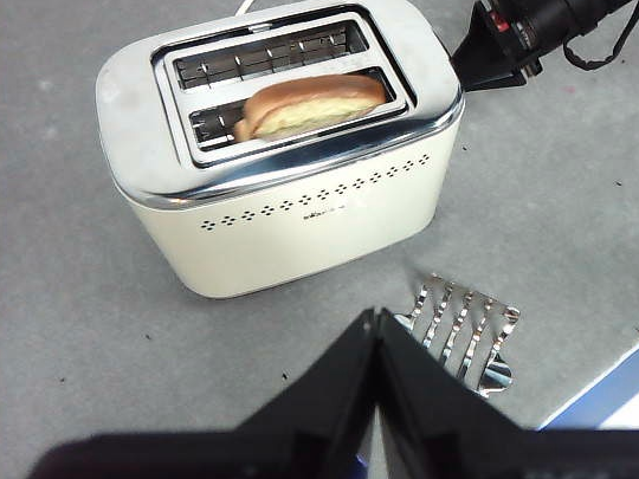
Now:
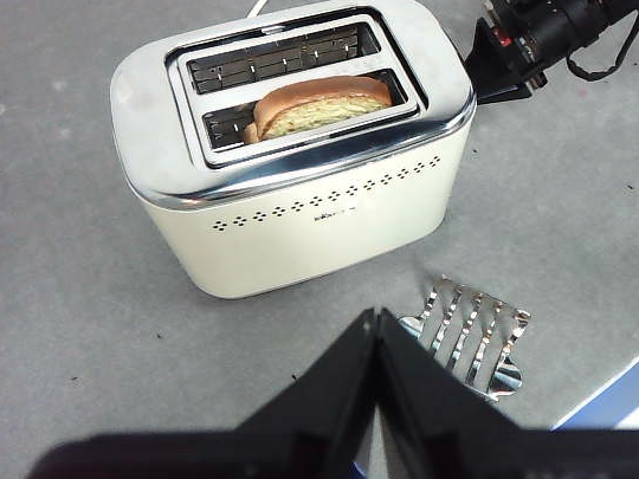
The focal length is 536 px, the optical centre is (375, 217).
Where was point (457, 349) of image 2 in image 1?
[448, 347]
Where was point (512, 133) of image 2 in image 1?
[502, 130]
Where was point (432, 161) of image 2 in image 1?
[421, 159]
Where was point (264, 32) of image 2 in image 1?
[252, 30]
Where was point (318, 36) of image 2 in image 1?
[307, 34]
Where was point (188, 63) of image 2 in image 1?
[175, 61]
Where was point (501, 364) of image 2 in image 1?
[491, 361]
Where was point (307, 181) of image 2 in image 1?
[295, 180]
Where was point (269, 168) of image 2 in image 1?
[257, 167]
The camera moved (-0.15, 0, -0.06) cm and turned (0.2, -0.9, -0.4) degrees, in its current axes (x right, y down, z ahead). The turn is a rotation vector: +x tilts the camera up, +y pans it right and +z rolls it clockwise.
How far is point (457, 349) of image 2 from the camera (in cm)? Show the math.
Match in image 1: (448, 347)
Lens distortion: small
With the camera's turn undone = (448, 347) rotated by (-0.2, 0.9, 0.4) degrees = (456, 350)
Shift in x = 456 − 457 = -1 px, too small to triangulate
Estimated depth ≈ 47.0 cm
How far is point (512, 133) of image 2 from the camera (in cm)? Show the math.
Match in image 1: (502, 130)
Lens distortion: small
With the camera's turn undone = (502, 130) rotated by (-0.2, 0.9, 0.4) degrees = (511, 133)
Shift in x = 511 − 512 = -1 px, too small to triangulate
Estimated depth ≈ 59.2 cm
